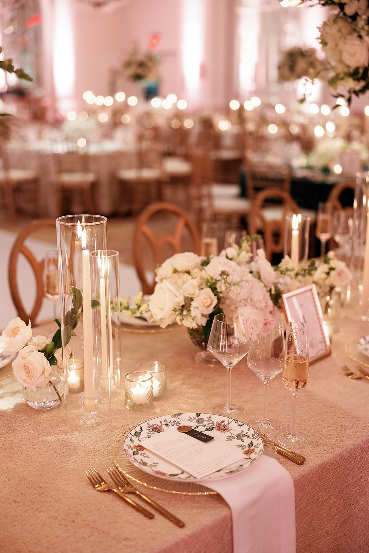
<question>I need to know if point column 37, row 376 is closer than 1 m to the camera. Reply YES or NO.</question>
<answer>NO</answer>
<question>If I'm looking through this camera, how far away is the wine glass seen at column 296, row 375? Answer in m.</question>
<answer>1.87</answer>
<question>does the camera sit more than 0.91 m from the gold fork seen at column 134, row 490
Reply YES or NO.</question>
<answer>YES</answer>
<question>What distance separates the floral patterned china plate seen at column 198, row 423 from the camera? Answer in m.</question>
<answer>1.91</answer>
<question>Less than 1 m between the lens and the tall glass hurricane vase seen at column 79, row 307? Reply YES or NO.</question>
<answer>NO</answer>
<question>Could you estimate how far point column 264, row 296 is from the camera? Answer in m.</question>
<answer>2.22</answer>
